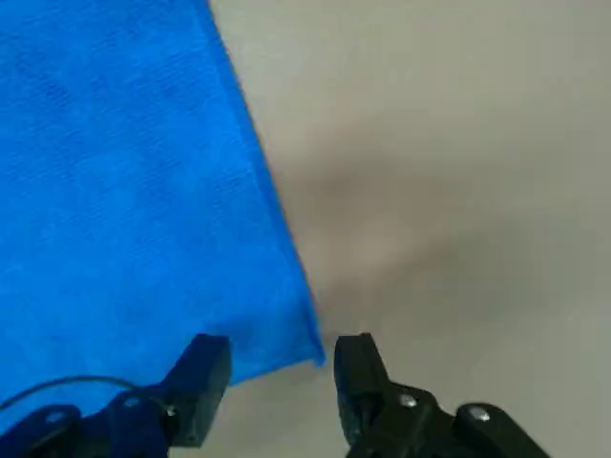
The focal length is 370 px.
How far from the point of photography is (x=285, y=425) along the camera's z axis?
0.199 m

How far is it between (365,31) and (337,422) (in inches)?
7.54

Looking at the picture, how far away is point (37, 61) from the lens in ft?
0.480

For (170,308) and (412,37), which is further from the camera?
(170,308)

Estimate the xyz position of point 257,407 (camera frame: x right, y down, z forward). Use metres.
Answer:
(-0.027, 0.093, 0.196)

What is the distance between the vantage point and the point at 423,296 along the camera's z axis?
18.0 centimetres

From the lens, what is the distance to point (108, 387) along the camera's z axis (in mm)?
188

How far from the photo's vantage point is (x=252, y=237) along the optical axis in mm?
168

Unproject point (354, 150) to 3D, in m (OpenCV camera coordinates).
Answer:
(0.020, -0.036, 0.160)

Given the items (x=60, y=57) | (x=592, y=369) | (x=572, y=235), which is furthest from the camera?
(x=592, y=369)

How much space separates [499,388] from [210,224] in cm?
17.3

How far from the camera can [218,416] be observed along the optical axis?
197 mm

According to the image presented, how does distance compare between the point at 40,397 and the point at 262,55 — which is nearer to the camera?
the point at 262,55

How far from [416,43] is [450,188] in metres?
0.063

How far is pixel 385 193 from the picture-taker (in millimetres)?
165

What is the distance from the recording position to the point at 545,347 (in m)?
0.189

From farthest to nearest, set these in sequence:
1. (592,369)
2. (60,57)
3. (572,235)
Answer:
(592,369) > (572,235) > (60,57)

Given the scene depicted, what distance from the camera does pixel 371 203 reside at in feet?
0.546

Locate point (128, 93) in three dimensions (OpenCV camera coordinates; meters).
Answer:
(-0.074, -0.057, 0.150)

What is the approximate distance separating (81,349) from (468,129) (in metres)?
0.210

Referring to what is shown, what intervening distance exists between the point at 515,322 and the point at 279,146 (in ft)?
0.477

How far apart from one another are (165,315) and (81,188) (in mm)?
69

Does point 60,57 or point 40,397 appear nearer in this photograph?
point 60,57
